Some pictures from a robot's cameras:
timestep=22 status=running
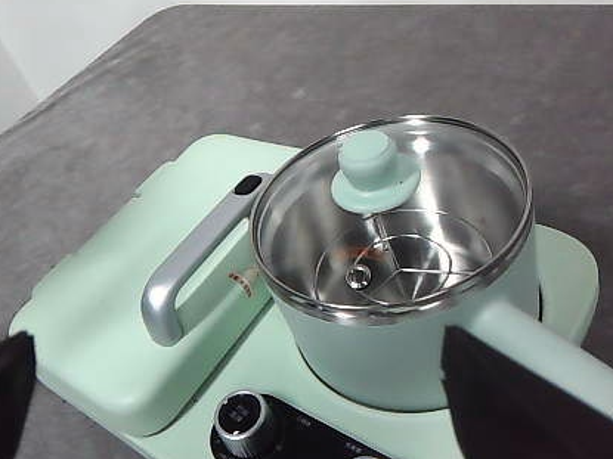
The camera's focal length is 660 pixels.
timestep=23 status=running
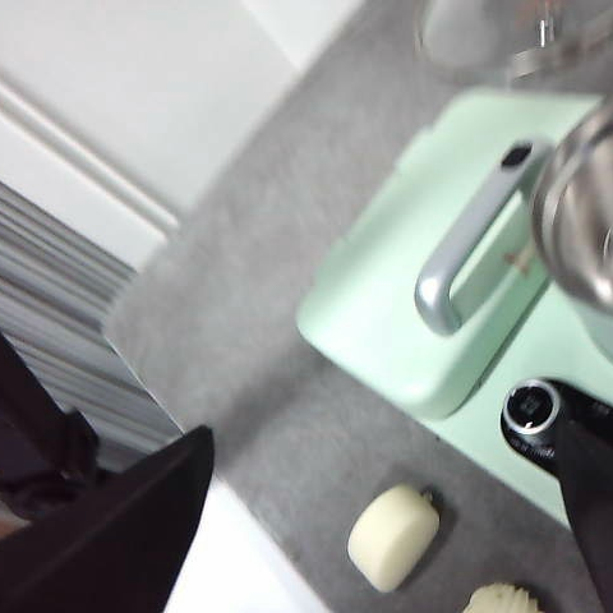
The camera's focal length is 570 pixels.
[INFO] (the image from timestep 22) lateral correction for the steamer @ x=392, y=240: Right
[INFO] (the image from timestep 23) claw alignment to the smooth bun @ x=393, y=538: 7 mm to the right, 201 mm down
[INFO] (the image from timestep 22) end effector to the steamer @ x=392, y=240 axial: 250 mm
